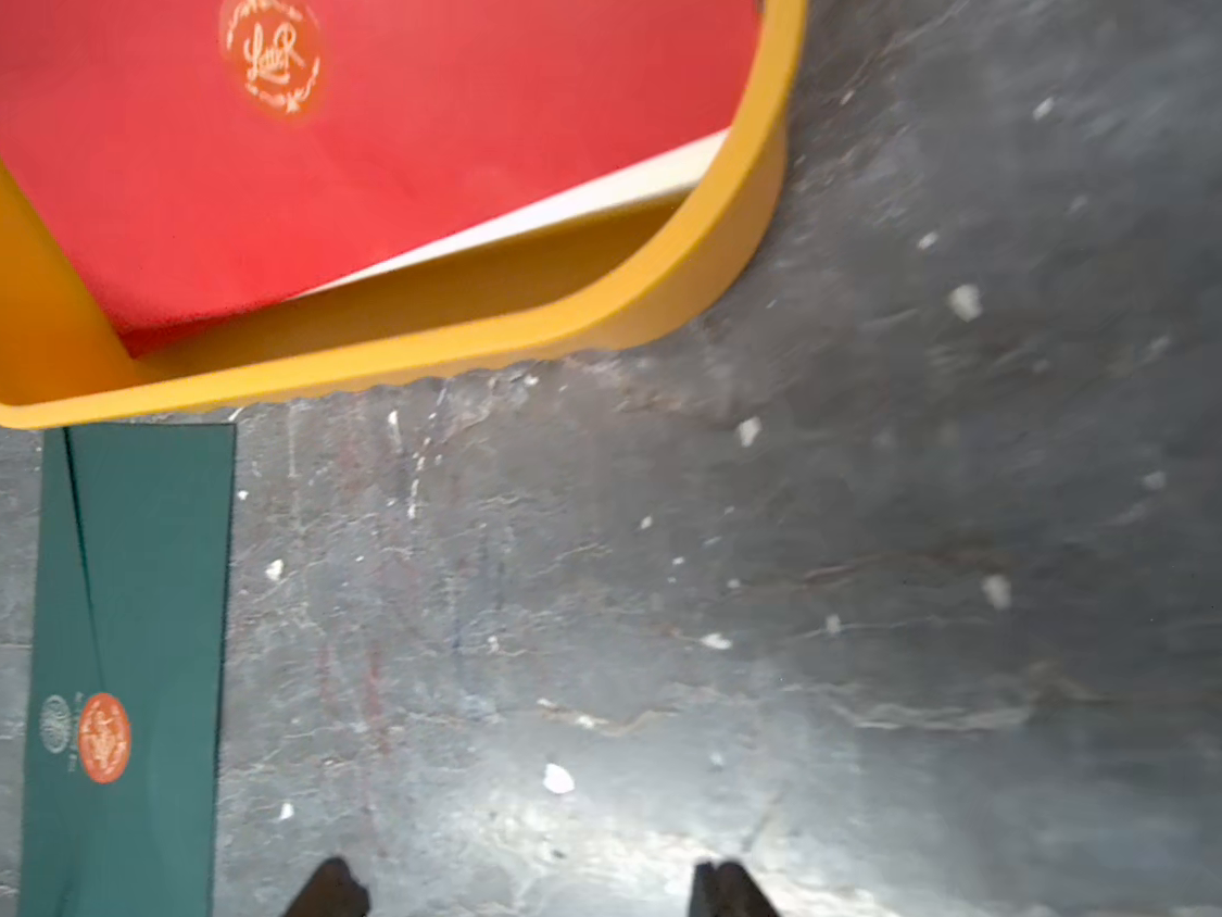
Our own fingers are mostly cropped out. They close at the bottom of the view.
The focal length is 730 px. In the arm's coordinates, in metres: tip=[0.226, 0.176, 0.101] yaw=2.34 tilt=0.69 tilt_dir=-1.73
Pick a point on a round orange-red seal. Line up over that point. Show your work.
Round orange-red seal: pixel (102, 725)
Going straight down, the gripper lands at: (710, 729)
Gap right in the picture ~ -0.227 m
Gap up in the picture ~ -0.025 m
Picture right, in the arm's axes = (cos(yaw), sin(yaw)) = (cos(2.34), sin(2.34)) = (-0.696, 0.718)
Picture up, in the arm's axes = (-sin(yaw), cos(yaw)) = (-0.718, -0.696)
Move = gap right * picture right + gap up * picture up = -0.227 * (-0.696, 0.718) + (-0.025) * (-0.718, -0.696) = (0.176, -0.146) m
New position = tip + move = (0.226, 0.176) + (0.176, -0.146) = (0.402, 0.030) m
Length of the move = sqrt(0.176**2 + (-0.146)**2) = 0.229 m
Lined up before the move (within 0.02 m)? 0.229 >= 0.02, so no
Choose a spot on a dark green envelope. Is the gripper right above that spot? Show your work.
Dark green envelope: pixel (138, 485)
Going straight down, the gripper lands at: (710, 729)
Gap right in the picture ~ -0.210 m
Gap up in the picture ~ 0.058 m
Picture right, in the arm's axes = (cos(yaw), sin(yaw)) = (cos(2.34), sin(2.34)) = (-0.696, 0.718)
Picture up, in the arm's axes = (-sin(yaw), cos(yaw)) = (-0.718, -0.696)
Move = gap right * picture right + gap up * picture up = -0.210 * (-0.696, 0.718) + 0.058 * (-0.718, -0.696) = (0.105, -0.191) m
New position = tip + move = (0.226, 0.176) + (0.105, -0.191) = (0.331, -0.015) m
Length of the move = sqrt(0.105**2 + (-0.191)**2) = 0.218 m
Lined up (within 0.02 m)? 0.218 >= 0.02, so no
